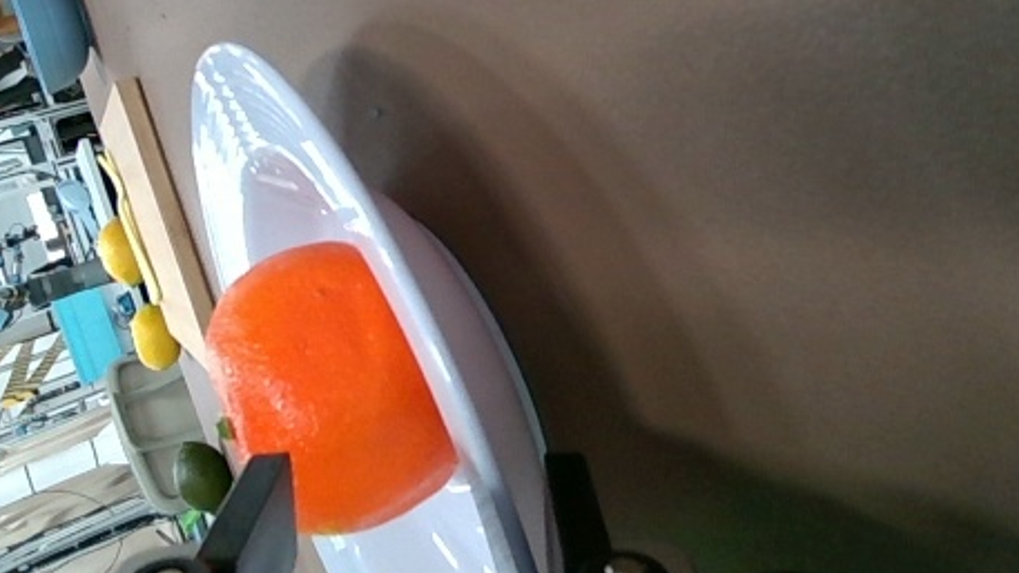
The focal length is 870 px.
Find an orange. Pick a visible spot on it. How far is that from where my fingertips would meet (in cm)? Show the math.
Where the fingertips would meet: at (416, 493), depth: about 16.4 cm
Orange: at (317, 375), depth: about 19.2 cm
Ahead = object depth - fingertip depth = 19.2 - 16.4 = 2.8 cm
Right of the fingertips: about -2.4 cm
Down from the fingertips: about -1.6 cm
Distance = sqrt(ahead^2 + right^2 + down^2) = sqrt(2.8^2 + (-2.4)^2 + (-1.6)^2) = 4.0 cm
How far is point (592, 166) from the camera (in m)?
0.150
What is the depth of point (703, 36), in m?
0.117
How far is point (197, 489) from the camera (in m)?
1.036
